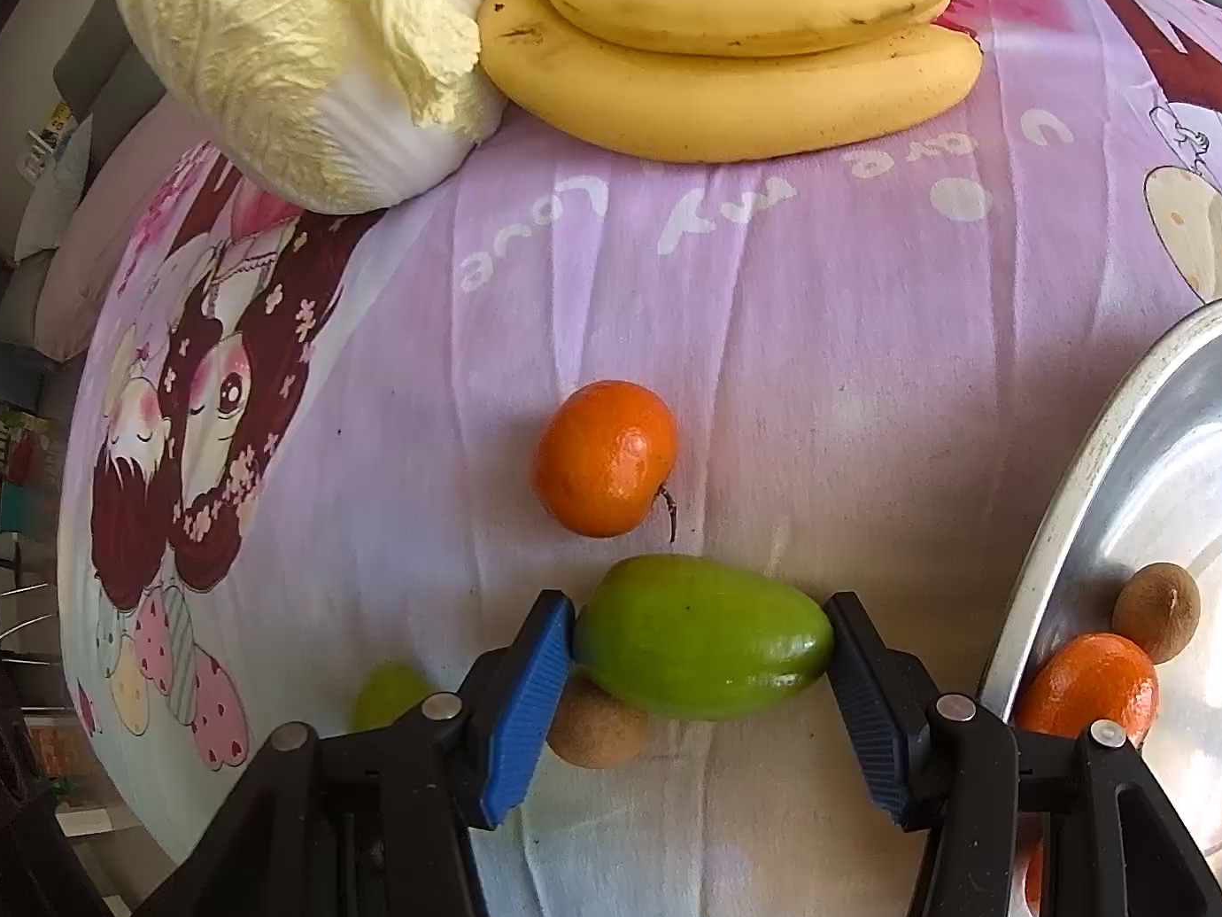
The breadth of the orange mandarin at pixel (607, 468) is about 3.0 centimetres.
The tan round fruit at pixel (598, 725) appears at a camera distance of 11.2 centimetres.
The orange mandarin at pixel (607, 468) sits 11.2 centimetres from the camera.
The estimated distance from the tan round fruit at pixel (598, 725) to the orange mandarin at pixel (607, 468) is 5.9 centimetres.
